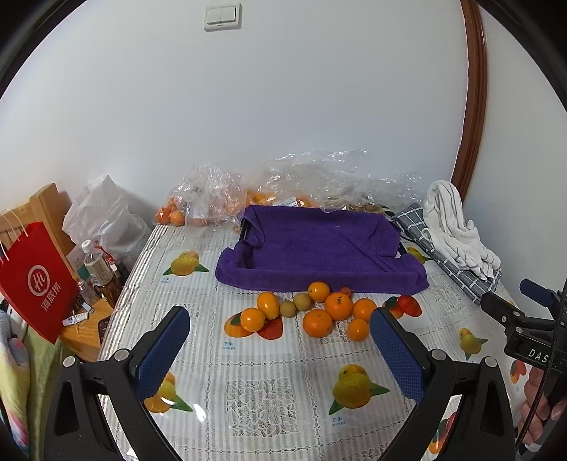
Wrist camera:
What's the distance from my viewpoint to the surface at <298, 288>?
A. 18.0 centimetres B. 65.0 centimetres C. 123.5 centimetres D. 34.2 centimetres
D.
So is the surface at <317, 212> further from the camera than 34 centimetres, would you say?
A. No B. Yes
B.
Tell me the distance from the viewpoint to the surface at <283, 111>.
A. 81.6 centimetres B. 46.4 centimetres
B.
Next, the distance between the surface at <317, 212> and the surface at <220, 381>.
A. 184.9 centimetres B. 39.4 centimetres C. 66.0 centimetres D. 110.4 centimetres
B.
